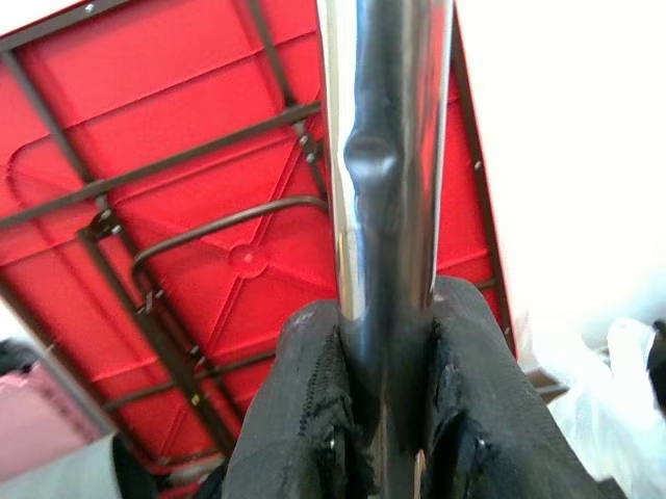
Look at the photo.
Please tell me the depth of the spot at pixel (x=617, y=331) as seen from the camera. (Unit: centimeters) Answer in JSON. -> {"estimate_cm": 79.5}
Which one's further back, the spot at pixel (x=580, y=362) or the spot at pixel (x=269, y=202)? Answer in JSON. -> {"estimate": "spot at pixel (x=580, y=362)"}
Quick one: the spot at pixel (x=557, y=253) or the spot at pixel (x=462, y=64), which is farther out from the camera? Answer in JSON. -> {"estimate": "spot at pixel (x=557, y=253)"}
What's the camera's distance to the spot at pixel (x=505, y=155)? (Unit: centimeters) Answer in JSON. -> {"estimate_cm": 78.4}
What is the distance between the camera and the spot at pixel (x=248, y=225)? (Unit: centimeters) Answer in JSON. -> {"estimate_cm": 72.8}
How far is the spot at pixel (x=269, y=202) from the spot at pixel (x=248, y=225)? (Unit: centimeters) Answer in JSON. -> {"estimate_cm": 8.6}
